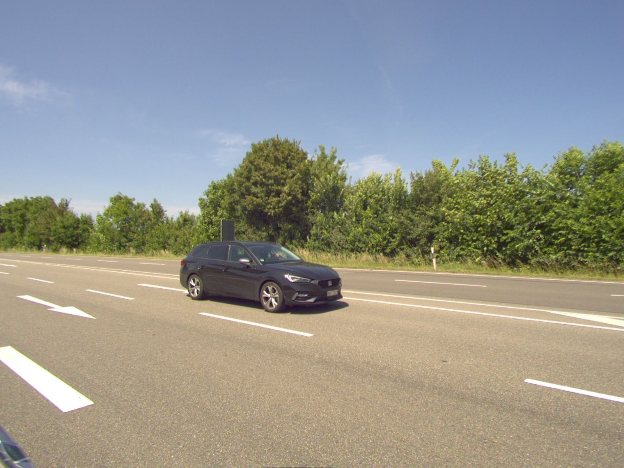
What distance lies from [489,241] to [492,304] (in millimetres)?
11436

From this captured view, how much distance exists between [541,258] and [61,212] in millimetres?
60120

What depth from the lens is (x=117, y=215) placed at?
1690 inches

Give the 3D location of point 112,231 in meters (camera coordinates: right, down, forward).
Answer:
(-22.76, -0.29, 43.58)

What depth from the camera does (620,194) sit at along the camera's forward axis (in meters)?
16.5

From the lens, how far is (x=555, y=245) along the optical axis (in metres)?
17.5

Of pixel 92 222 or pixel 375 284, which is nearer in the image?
pixel 375 284

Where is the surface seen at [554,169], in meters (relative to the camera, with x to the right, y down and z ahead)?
(12.04, -3.09, 19.74)

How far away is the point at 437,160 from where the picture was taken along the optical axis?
25.1 meters

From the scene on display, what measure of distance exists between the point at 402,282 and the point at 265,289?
689cm

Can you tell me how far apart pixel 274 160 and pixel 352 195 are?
616 cm

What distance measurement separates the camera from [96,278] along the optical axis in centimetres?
1567

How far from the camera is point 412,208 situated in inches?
910

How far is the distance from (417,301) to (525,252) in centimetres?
1127

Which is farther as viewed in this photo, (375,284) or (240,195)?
(240,195)

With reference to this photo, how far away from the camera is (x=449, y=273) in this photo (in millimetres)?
16981

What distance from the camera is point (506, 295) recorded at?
10355mm

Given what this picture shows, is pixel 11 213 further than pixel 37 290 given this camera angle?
Yes

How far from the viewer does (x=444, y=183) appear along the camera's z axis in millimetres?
23902

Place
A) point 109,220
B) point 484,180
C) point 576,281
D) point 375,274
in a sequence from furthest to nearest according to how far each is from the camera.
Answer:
point 109,220 > point 484,180 > point 375,274 > point 576,281

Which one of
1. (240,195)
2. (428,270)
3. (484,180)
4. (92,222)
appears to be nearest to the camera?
(428,270)

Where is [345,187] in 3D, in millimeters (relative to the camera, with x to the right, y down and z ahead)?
(2483, -3399, 29073)

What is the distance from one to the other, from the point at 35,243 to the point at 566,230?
66878 millimetres
